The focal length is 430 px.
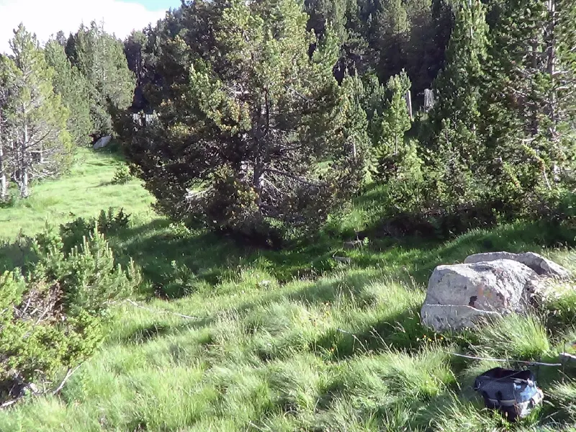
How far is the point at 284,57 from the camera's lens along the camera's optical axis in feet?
33.1

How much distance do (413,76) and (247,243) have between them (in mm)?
38672

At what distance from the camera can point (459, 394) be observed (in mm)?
2936

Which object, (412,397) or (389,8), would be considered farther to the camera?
(389,8)

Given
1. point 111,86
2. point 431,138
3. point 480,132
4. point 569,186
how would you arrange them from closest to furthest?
point 569,186, point 480,132, point 431,138, point 111,86

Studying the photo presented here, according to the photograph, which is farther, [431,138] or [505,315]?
[431,138]

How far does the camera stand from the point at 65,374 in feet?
15.1

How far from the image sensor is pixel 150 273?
32.1ft

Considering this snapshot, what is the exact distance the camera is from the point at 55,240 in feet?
19.5

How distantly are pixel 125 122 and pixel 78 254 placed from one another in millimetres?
5510

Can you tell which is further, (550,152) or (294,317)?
(550,152)

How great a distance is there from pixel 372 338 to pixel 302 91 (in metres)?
7.17

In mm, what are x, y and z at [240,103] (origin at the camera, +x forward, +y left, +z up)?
(10055, 1100, 2628)

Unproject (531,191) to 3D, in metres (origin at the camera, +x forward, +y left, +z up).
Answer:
(8.36, -4.73, 0.47)

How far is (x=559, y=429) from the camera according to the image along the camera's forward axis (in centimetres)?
237

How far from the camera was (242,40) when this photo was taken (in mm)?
9609

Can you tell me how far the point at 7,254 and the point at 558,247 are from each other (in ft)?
40.1

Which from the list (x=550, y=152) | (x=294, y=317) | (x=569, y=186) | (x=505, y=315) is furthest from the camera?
(x=550, y=152)

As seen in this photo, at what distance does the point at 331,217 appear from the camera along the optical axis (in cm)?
1077

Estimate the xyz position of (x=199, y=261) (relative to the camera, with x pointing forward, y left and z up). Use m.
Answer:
(9.95, 2.05, -1.06)

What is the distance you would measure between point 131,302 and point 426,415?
19.8 feet

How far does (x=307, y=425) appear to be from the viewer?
301 centimetres

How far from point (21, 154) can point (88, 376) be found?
25339mm
